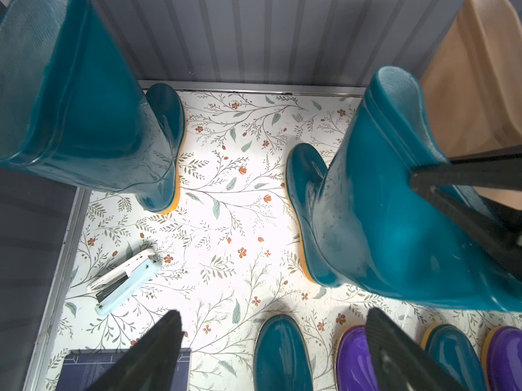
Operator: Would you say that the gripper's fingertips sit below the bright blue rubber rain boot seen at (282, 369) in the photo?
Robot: No.
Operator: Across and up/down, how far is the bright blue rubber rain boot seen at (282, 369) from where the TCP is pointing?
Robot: You'd go 0.5 in to the right and 9.7 in down.
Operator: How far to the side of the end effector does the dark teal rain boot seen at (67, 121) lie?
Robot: Close to 6.2 in to the left.
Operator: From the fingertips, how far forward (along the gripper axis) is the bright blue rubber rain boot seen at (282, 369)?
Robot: Something like 4.1 in.
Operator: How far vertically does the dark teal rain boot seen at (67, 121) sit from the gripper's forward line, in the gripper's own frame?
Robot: Offset is 2.3 in up.
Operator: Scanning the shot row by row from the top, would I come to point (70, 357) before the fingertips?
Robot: No.
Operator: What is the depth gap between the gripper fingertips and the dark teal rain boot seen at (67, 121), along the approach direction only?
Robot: Close to 4.4 in.
